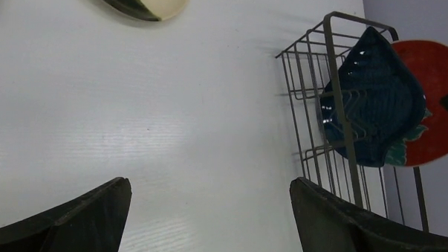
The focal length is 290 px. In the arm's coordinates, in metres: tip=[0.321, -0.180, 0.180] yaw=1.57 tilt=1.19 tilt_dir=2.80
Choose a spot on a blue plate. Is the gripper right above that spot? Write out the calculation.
Blue plate: pixel (384, 102)
Where the gripper would land: (105, 191)
Error right in the picture ≈ 0.375 m
Error up in the picture ≈ 0.139 m
Picture right, in the arm's axes = (cos(yaw), sin(yaw)) = (cos(1.57), sin(1.57)) = (0.001, 1.000)
Picture up, in the arm's axes = (-sin(yaw), cos(yaw)) = (-1.000, 0.001)
Move = error right × picture right + error up × picture up = 0.375 × (0.001, 1.000) + 0.139 × (-1.000, 0.001) = (-0.139, 0.375) m
Goal = tip + move = (0.321, -0.180) + (-0.139, 0.375) = (0.182, 0.195) m
Distance to move = √((-0.139)² + 0.375²) = 0.400 m
Lined up (within 0.02 m)? 0.400 ≥ 0.02, so no
